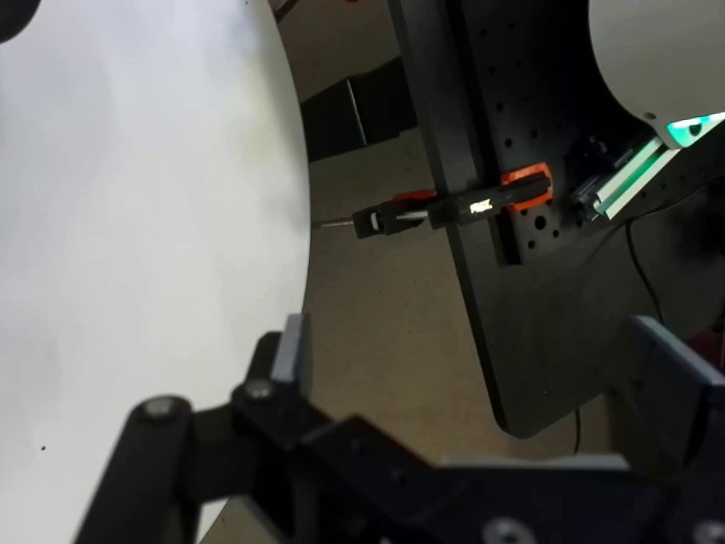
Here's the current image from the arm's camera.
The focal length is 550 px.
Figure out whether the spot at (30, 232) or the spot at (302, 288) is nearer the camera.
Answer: the spot at (30, 232)
